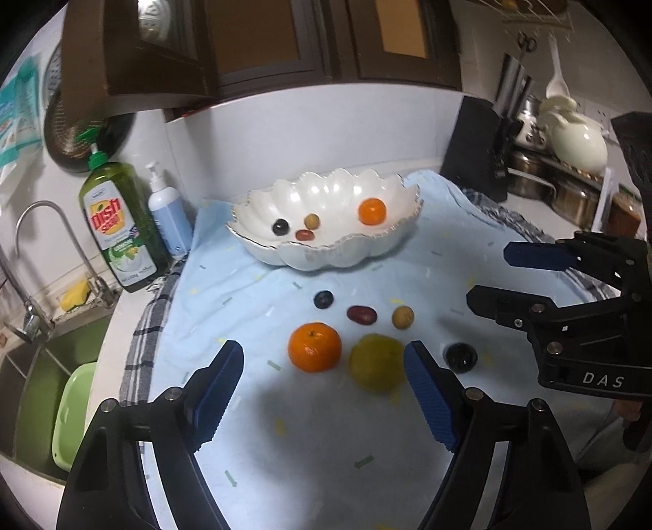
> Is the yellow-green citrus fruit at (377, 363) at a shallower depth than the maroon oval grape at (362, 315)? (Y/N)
Y
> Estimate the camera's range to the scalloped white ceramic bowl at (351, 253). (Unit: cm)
It's about 26.7 centimeters away.
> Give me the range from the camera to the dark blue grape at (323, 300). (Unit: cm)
Approximately 26.7 centimeters.
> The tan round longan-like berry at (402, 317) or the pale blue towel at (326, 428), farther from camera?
The tan round longan-like berry.
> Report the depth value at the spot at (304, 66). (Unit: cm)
44.5 centimeters from the camera.
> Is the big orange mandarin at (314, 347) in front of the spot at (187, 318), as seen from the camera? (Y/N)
Y
